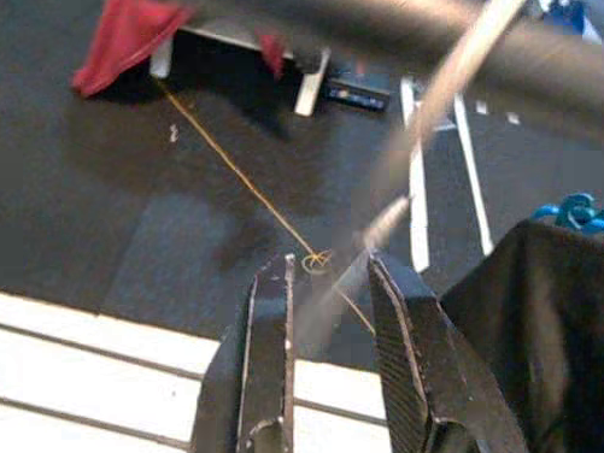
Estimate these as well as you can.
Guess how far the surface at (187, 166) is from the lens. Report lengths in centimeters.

Around 124.6 cm.

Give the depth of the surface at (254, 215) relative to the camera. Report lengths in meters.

Roughly 1.204 m.

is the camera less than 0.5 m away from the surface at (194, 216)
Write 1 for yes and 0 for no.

0

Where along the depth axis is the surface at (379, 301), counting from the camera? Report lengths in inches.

Its depth is about 4.0 in.

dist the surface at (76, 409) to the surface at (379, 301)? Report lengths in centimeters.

90.2 cm

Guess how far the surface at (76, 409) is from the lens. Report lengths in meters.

About 0.852 m from the camera.

